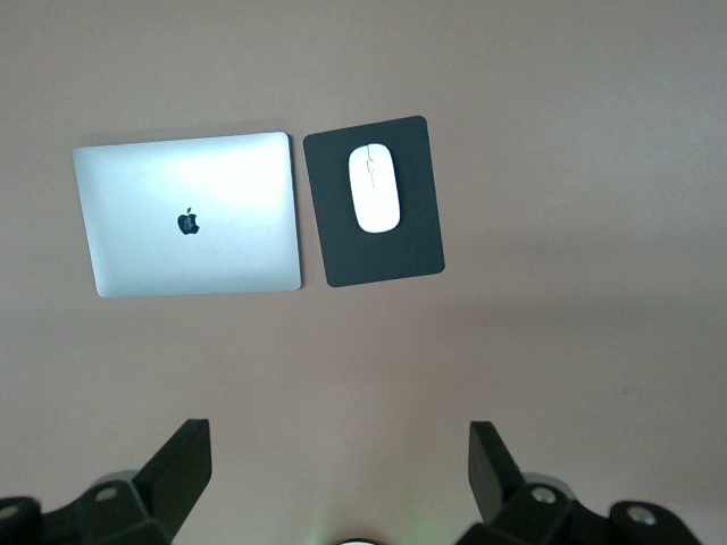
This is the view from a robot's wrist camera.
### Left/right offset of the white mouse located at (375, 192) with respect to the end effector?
0.020 m to the right

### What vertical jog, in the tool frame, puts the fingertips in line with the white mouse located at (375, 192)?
0.136 m up

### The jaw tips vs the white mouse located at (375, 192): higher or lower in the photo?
lower

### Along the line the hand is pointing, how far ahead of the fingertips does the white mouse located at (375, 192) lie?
0.423 m

